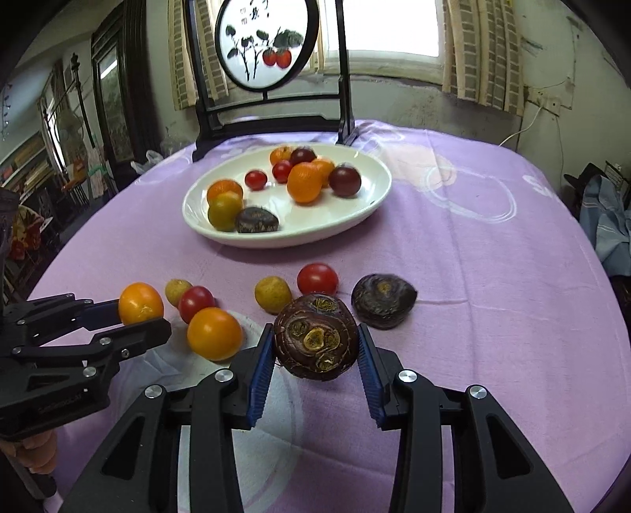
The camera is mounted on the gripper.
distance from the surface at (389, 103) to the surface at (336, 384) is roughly 107cm
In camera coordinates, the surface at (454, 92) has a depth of 60cm.
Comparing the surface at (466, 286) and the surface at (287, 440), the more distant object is the surface at (466, 286).
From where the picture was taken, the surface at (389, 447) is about 11cm away.
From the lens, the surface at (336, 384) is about 14cm away.
